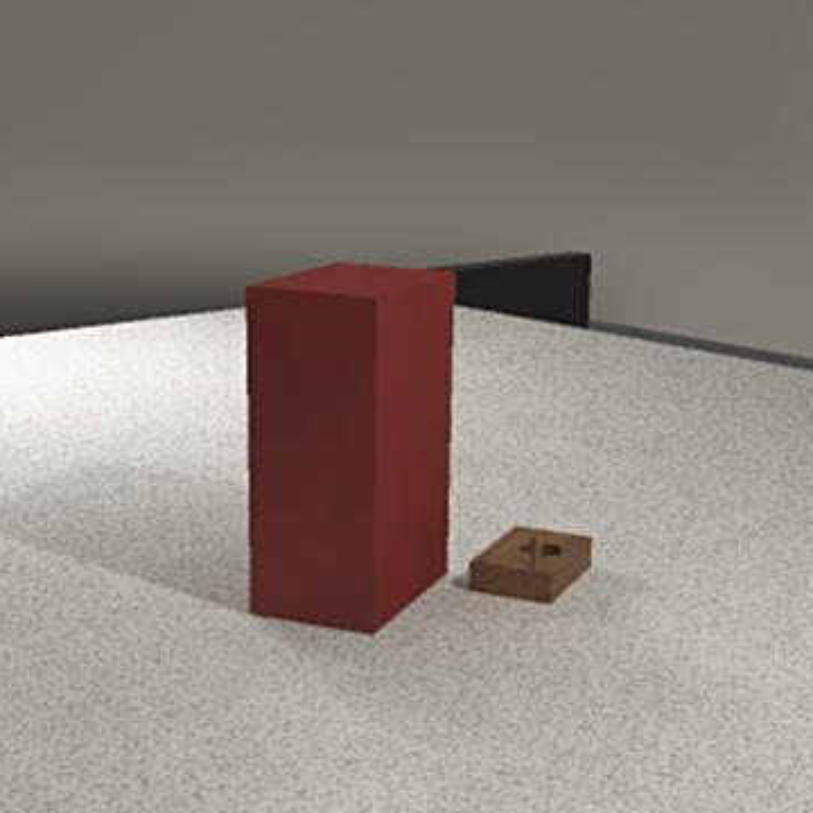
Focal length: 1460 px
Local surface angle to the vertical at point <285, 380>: 0 deg
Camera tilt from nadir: 77 deg
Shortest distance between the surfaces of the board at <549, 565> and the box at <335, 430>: 2 cm
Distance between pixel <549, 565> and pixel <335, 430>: 15 cm
